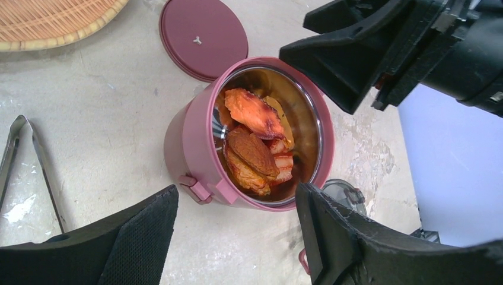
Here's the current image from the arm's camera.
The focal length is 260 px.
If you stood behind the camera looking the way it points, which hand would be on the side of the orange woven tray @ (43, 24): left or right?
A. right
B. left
B.

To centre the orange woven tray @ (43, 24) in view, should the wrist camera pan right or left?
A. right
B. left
B.

